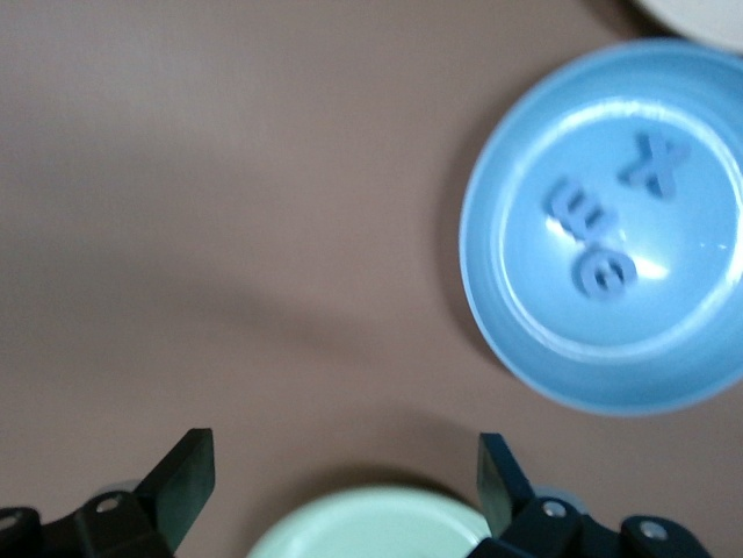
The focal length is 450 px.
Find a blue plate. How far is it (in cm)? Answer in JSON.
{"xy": [601, 231], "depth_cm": 26.1}
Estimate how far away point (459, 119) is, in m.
0.25
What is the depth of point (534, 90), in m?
0.25
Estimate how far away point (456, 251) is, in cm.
26.7
